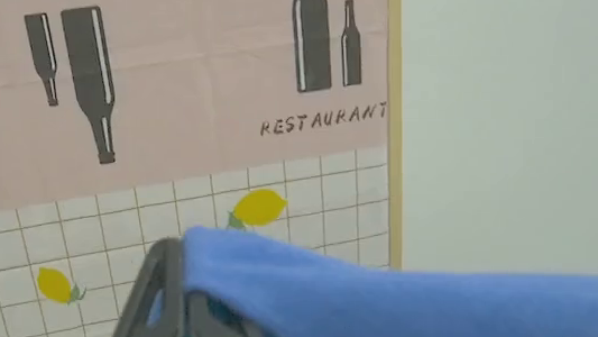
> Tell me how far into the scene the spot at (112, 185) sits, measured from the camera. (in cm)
64.1 centimeters from the camera.
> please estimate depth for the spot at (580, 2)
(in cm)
Roughly 105.4 centimeters.
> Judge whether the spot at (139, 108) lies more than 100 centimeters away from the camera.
No
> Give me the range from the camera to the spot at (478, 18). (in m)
It's about 0.984 meters away.
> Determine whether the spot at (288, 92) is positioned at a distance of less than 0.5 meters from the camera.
No
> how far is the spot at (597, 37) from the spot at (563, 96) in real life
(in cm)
Straight line: 10.9 centimeters.
